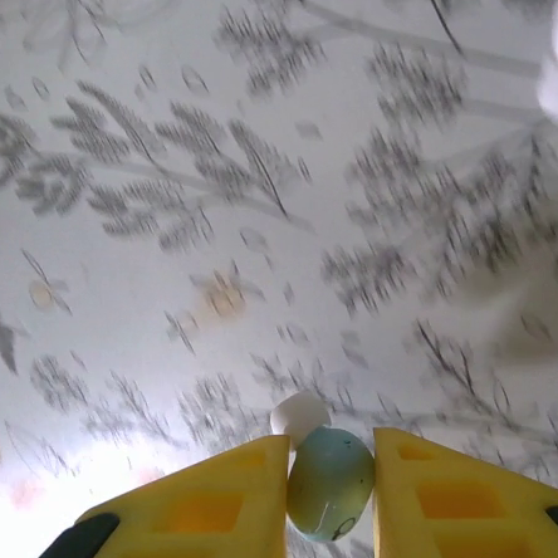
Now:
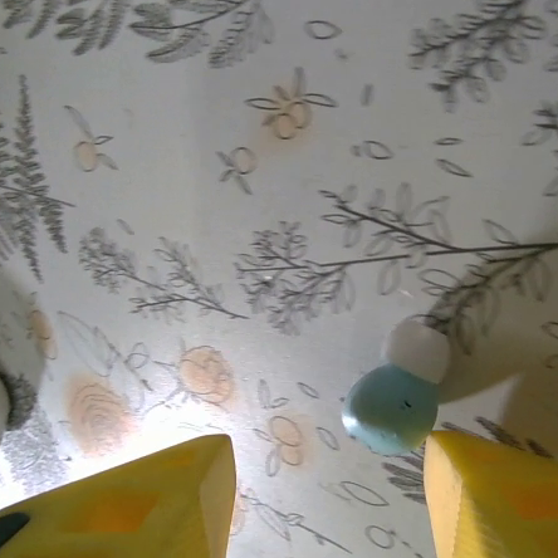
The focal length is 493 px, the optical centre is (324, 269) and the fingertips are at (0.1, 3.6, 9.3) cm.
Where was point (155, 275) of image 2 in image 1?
[105, 402]
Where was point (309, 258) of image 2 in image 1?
[242, 402]
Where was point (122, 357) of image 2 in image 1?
[69, 469]
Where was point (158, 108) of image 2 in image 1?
[112, 270]
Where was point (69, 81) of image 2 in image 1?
[27, 232]
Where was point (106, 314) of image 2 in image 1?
[55, 430]
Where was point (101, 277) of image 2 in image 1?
[51, 397]
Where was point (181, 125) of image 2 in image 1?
[132, 287]
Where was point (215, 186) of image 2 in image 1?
[162, 339]
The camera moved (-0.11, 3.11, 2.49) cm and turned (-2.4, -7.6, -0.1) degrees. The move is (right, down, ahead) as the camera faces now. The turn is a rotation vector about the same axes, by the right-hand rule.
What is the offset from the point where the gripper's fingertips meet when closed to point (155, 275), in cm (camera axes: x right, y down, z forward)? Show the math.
Same point in image 1: (105, 402)
Lens distortion: small
Corrected for the turn = (105, 402) rotated by (2.4, 7.6, 0.1) degrees = (181, 374)
Shift in y = 374 - 275 = 99 px
Pixels from centre = 374 - 269 = 105 px
Depth = (focal length · move down - pixels from centre · move ahead) / shift = (493 · 3.11 - 105 · 2.49) / 99 = (1533.23 - 261.45) / 99 = 1271.78 / 99 = 12.8 cm
Right of the camera = (x - centre x) · depth / focal length = (155 - 324) · 12.8 / 493 = -4.4 cm
Down from the camera = (y - centre y) · depth / focal length = (275 - 269) · 12.8 / 493 = 0.2 cm
Offset = (right, down, depth) - fingertips = (-4.4, 0.2, 12.8) - (0.1, 3.6, 9.3) = (-4.5, -3.4, 3.5) cm
Between the fingers? no
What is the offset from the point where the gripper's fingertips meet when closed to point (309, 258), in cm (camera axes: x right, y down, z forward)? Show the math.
Same point in image 1: (242, 402)
Lens distortion: small
Corrected for the turn = (242, 402) rotated by (2.4, 7.6, 0.1) degrees = (308, 378)
Shift in y = 378 - 258 = 120 px
Pixels from centre = 378 - 269 = 109 px
Depth = (focal length · move down - pixels from centre · move ahead) / shift = (493 · 3.11 - 109 · 2.49) / 120 = (1533.23 - 271.41) / 120 = 1261.82 / 120 = 10.5 cm
Right of the camera = (x - centre x) · depth / focal length = (309 - 324) · 10.5 / 493 = -0.3 cm
Down from the camera = (y - centre y) · depth / focal length = (258 - 269) · 10.5 / 493 = -0.2 cm
Offset = (right, down, depth) - fingertips = (-0.3, -0.2, 10.5) - (0.1, 3.6, 9.3) = (-0.4, -3.8, 1.2) cm
Between the fingers? no
